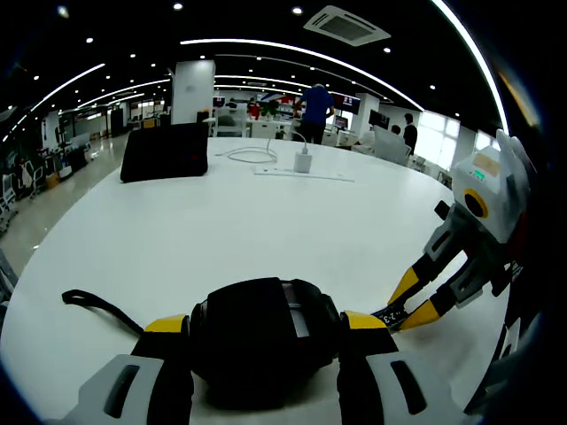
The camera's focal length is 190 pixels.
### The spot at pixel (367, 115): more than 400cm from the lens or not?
yes

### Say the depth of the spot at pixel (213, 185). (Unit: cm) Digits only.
36.7

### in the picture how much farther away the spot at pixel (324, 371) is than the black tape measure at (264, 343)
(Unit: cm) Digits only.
4.9

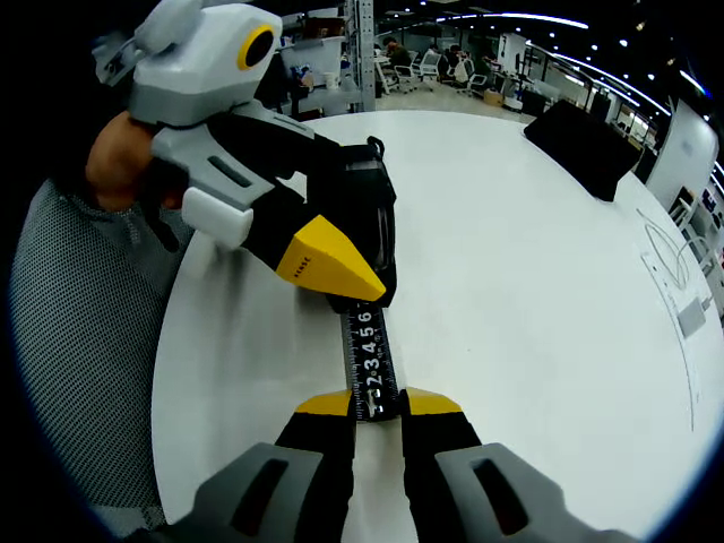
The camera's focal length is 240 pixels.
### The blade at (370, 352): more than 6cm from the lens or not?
yes

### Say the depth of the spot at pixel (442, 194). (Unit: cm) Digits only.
22.7

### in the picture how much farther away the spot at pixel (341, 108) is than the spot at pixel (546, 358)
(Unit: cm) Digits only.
65.9

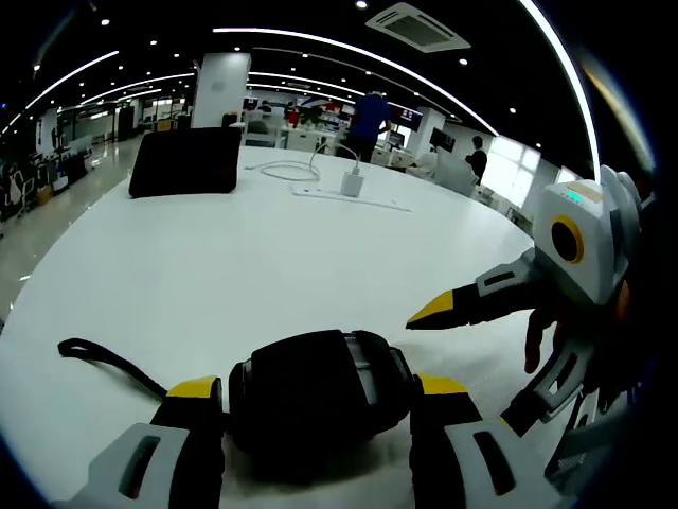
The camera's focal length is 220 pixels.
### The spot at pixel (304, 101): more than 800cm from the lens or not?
no

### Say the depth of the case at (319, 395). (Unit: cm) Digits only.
6.6

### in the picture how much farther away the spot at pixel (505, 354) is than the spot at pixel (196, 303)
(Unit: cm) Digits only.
2.7

